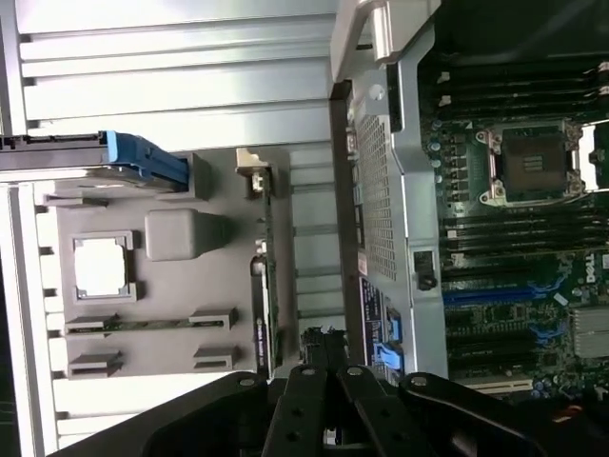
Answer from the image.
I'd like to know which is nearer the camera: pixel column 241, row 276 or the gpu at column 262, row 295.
The gpu at column 262, row 295, I think.
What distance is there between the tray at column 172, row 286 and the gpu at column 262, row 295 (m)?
~0.117 m
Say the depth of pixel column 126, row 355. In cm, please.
About 35.0 cm from the camera.
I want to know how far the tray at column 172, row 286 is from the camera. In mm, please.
Around 349 mm.
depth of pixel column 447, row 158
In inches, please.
It's roughly 13.2 in from the lens.
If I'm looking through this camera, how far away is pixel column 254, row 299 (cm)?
Around 27.8 cm.
